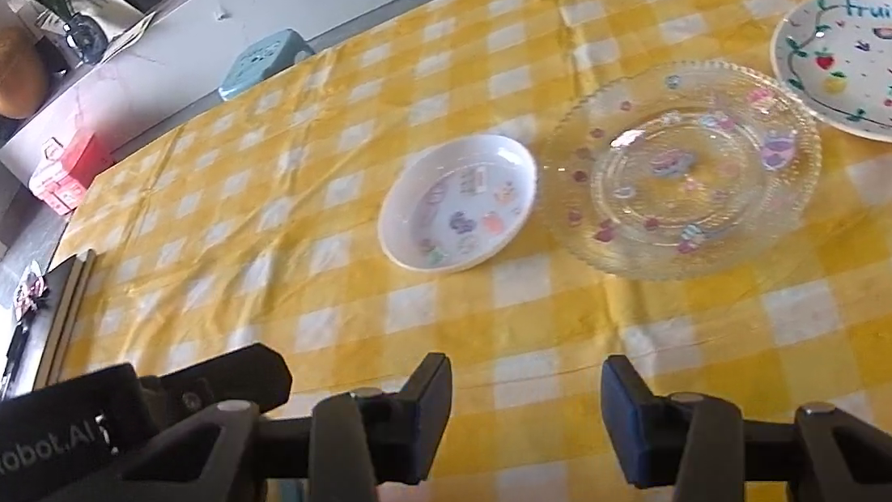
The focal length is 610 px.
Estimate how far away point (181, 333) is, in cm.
37.7
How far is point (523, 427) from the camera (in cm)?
25.2
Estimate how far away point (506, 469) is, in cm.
24.2
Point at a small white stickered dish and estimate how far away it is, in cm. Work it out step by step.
Position in the image: (459, 202)
Opposite edges: (377, 232), (537, 178)
Span in pixels = sqrt((537 - 377)^2 + (232 - 178)^2) = 169 px
True span ≈ 9.6 cm
Distance = focal length * true span / span in pixels = 610 * 9.6 / 169 = 34.7 cm
